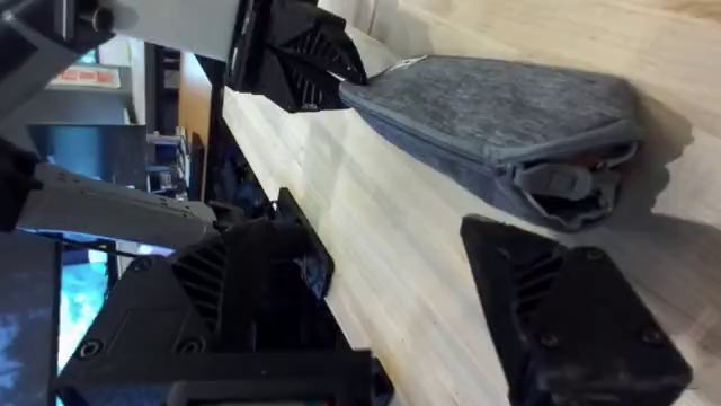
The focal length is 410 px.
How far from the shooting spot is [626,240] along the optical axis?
0.238m

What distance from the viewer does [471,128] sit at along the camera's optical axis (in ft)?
0.765

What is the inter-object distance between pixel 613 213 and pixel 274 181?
0.588 metres

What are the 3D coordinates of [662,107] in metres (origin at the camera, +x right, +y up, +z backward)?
(0.157, 0.048, -0.218)

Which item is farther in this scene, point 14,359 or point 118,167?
point 14,359

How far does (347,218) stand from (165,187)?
1952 mm

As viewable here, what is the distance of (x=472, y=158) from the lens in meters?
0.228

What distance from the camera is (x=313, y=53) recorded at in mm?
339

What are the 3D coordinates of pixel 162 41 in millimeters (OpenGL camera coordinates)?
(-168, 130, -341)

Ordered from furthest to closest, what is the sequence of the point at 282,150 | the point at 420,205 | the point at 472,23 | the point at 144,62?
1. the point at 144,62
2. the point at 282,150
3. the point at 420,205
4. the point at 472,23

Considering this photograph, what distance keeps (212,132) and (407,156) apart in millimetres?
1186

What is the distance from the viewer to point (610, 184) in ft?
0.701

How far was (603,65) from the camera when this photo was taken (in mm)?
242

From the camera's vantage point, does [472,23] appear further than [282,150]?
No

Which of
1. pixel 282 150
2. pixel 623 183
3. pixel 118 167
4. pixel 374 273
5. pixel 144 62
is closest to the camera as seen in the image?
pixel 623 183

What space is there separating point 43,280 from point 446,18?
117.92 inches

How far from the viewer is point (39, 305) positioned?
2440 mm

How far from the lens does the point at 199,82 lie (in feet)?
5.002

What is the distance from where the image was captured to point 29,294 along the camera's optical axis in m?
2.430

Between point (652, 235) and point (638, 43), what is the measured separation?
0.106m

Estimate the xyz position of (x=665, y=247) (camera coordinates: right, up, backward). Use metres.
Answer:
(0.162, -0.027, -0.222)

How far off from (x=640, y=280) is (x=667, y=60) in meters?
0.120

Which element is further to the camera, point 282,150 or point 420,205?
point 282,150
